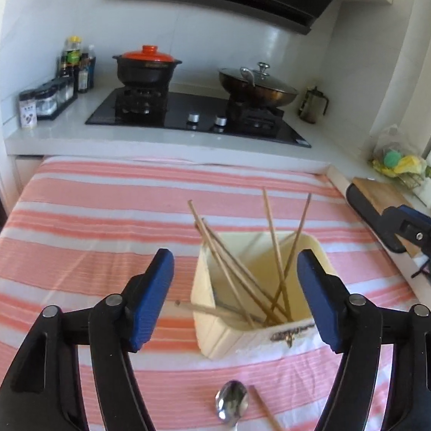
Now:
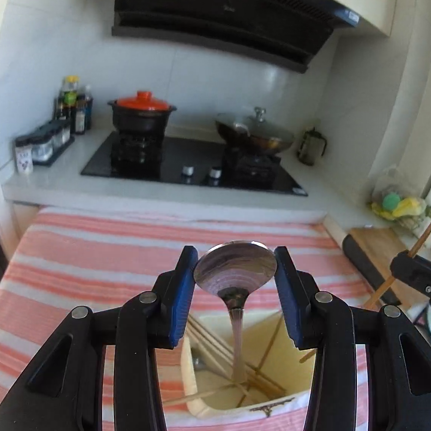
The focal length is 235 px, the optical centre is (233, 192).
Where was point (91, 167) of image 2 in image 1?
[95, 117]
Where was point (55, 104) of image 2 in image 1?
[58, 64]
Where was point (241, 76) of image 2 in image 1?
[244, 35]
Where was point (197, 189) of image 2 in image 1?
[203, 135]
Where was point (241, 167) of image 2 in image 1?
[245, 119]
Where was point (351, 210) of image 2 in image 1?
[353, 165]
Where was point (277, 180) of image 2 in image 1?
[280, 132]
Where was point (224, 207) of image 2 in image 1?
[230, 151]
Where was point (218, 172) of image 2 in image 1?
[223, 120]
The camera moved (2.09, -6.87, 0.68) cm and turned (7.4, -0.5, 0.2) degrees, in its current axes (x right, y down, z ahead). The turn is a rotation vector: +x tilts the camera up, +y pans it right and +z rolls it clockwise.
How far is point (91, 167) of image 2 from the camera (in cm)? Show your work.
Same point in image 1: (95, 117)
Lens distortion: too large to triangulate
Depth: about 61.2 cm
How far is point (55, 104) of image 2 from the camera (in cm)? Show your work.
Same point in image 1: (58, 64)
Lens distortion: too large to triangulate
Depth: about 69.6 cm
